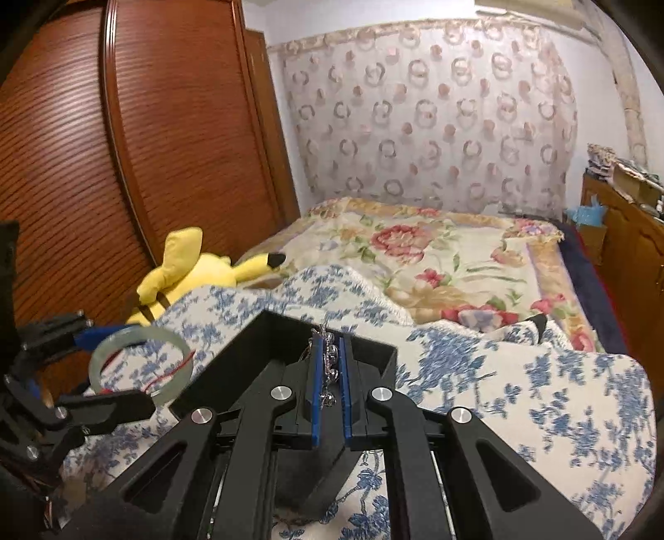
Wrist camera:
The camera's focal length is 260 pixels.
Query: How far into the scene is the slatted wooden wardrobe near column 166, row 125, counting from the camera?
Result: approximately 66.2 cm
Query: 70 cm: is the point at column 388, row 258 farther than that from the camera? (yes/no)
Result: yes
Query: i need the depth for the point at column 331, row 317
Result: approximately 28.8 cm
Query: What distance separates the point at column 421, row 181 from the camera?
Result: approximately 178.6 cm
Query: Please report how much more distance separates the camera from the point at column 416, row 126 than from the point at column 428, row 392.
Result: approximately 136.9 cm
